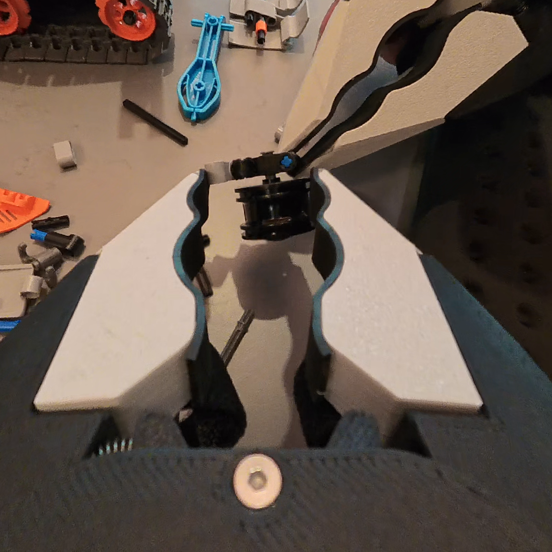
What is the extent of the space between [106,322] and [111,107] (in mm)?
184

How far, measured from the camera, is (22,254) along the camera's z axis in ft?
0.558

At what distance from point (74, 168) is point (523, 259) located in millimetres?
228

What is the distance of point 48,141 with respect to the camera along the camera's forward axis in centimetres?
19.8

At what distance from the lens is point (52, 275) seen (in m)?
0.166

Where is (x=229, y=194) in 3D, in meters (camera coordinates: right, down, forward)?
(-0.025, -0.045, 0.201)

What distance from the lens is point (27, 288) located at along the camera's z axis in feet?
0.527

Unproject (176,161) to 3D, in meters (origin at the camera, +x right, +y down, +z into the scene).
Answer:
(-0.056, -0.065, 0.204)

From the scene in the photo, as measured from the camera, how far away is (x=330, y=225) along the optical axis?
0.102 m

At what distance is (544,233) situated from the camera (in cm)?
19.3

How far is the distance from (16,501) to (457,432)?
0.061m

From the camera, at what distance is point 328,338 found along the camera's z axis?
0.248 ft

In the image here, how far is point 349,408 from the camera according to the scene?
75 millimetres

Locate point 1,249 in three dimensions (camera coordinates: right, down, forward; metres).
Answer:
(-0.129, -0.014, 0.176)

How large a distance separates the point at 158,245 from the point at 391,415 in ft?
0.205

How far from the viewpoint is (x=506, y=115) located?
21.9 cm
